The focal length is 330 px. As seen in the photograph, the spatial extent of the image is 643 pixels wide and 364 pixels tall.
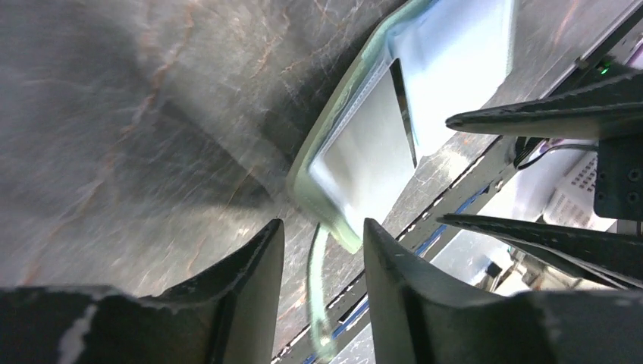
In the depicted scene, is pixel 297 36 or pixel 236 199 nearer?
pixel 297 36

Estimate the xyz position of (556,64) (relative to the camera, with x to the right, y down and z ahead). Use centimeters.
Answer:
(19.6, -10.1, 27.7)

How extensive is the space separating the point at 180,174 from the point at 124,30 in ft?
0.158

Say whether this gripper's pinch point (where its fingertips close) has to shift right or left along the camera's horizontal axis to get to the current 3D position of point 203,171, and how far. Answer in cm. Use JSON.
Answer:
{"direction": "left", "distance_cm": 4.3}

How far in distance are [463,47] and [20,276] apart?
19.4cm

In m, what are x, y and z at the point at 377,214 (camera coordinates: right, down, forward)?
(0.029, 0.018, 0.189)

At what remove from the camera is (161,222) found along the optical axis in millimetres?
121

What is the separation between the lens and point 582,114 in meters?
0.116

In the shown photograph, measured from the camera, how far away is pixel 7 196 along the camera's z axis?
8.5 cm

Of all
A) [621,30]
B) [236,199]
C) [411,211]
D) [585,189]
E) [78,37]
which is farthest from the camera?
[585,189]

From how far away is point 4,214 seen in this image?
0.288 feet

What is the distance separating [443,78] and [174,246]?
5.71 inches

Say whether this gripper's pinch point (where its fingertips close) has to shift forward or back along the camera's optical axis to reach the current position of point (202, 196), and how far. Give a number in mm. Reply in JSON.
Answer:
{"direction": "back", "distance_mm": 24}

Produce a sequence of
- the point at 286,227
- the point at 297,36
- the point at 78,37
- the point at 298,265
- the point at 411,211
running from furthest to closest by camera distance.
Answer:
the point at 411,211
the point at 298,265
the point at 286,227
the point at 297,36
the point at 78,37

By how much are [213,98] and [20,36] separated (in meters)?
0.046

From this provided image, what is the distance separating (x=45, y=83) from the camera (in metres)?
0.077

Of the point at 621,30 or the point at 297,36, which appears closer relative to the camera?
the point at 297,36

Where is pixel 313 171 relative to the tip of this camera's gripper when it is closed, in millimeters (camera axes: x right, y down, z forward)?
(-3, -23, -27)

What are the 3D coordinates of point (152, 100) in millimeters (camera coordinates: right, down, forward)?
(-50, -24, 94)

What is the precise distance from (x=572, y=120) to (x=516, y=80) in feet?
0.467

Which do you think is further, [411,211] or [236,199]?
[411,211]

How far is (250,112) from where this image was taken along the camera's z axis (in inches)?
4.61

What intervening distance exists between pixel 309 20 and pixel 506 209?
18.58 inches

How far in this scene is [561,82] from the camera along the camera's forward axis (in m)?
0.313

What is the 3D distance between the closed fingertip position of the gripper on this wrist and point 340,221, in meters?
0.014

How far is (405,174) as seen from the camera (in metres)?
0.194

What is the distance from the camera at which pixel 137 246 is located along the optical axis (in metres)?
0.120
